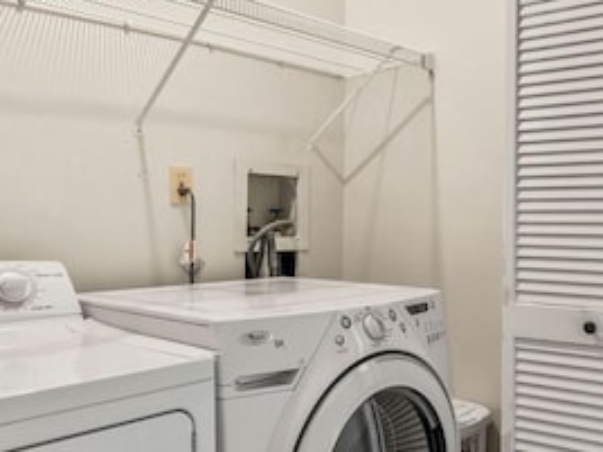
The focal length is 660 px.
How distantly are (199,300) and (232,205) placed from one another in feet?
2.13

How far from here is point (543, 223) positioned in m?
1.76

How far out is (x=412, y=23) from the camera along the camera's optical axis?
2.40 metres

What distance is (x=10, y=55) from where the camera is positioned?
183 cm

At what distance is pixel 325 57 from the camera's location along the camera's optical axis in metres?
2.51

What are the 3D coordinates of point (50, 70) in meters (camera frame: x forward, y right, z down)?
(1.90, -0.66, -0.42)

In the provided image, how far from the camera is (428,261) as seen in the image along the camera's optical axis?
234 centimetres

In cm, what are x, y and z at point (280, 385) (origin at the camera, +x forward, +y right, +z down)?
(139, -4, 33)

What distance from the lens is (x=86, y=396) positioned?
1.13 metres

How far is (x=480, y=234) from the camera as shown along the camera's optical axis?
7.18 ft

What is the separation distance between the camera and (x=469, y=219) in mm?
2220

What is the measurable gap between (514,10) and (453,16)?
475 mm

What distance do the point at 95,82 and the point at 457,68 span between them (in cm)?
117

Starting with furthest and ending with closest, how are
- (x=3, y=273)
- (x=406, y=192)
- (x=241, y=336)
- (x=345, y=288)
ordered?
1. (x=406, y=192)
2. (x=345, y=288)
3. (x=3, y=273)
4. (x=241, y=336)

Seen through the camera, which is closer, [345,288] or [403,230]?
[345,288]

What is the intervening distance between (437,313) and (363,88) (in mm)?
1111

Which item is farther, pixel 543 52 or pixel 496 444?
pixel 496 444

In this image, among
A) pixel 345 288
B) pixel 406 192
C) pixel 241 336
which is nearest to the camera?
pixel 241 336

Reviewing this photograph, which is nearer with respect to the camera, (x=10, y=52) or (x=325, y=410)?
(x=325, y=410)

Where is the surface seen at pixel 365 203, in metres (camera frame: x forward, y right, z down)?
(2.58, 0.26, -0.09)

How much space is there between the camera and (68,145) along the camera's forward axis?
1.94 metres

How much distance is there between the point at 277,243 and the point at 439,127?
2.34ft

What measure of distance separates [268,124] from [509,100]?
92 centimetres
